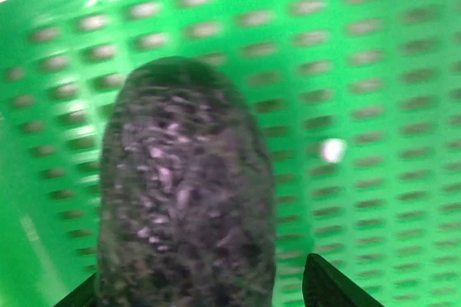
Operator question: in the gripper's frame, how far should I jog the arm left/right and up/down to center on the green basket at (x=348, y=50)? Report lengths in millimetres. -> 30 mm right and 62 mm up
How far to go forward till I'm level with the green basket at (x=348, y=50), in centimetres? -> 0.9 cm
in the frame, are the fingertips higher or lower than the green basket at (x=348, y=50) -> lower
